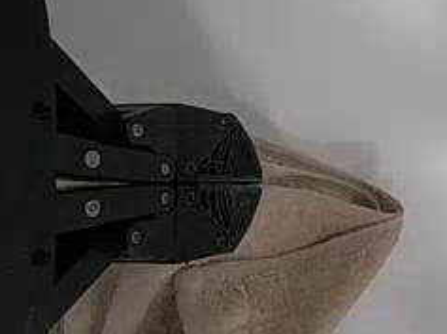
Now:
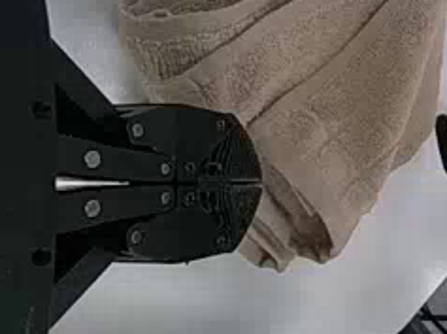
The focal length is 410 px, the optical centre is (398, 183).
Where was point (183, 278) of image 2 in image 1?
out of view
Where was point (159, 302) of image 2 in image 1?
out of view
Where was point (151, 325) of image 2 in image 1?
out of view
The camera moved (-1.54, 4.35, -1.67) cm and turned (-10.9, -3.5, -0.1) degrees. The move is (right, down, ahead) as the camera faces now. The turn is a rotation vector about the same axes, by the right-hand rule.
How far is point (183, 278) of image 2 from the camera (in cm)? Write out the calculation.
Same point in image 1: out of view, so can't triangulate
Estimated depth: about 30.5 cm
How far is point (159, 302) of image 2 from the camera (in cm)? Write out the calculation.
Same point in image 1: out of view, so can't triangulate
Estimated depth: about 30.1 cm
